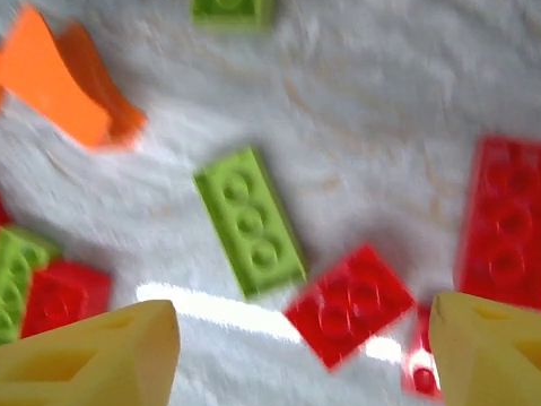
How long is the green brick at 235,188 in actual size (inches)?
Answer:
2.4 inches.
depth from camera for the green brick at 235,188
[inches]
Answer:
Its depth is about 7.9 inches.
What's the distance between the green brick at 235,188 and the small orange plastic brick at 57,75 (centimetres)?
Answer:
Around 9.3 centimetres, point to point.
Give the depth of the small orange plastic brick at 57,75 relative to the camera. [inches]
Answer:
About 7.6 inches from the camera.
